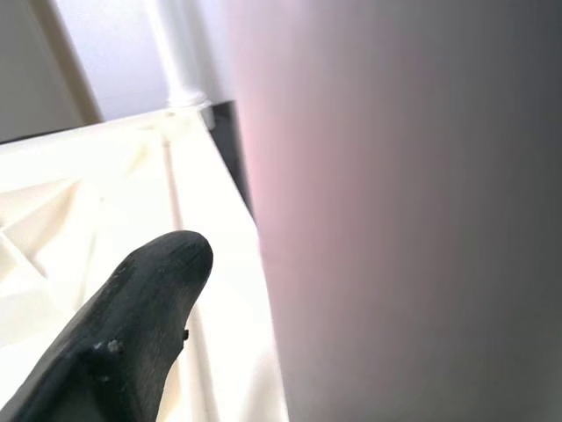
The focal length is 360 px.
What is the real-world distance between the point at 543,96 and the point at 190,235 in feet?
0.329

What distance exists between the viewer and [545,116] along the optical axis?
0.093 m

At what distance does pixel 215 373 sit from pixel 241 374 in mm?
10

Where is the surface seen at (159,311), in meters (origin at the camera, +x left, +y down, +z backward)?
(0.023, 0.020, -0.068)

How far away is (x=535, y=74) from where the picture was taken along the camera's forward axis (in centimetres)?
9.1

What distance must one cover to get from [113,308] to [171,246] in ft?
0.084

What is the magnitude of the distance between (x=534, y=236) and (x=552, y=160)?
2.5 centimetres

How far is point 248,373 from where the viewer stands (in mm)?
128

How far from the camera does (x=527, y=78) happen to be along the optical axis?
0.092 meters

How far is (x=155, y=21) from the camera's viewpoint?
1.387ft

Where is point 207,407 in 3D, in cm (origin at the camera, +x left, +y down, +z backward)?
(2.5, 6.8, -12.0)

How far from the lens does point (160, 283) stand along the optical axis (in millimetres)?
71

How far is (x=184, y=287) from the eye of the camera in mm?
80

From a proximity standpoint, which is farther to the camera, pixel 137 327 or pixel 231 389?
pixel 231 389

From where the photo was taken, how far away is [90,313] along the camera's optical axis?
62 mm

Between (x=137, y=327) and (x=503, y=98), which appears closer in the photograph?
(x=137, y=327)

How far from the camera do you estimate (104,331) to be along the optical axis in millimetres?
58

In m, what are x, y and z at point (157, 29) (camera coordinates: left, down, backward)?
(0.150, -0.214, -0.428)
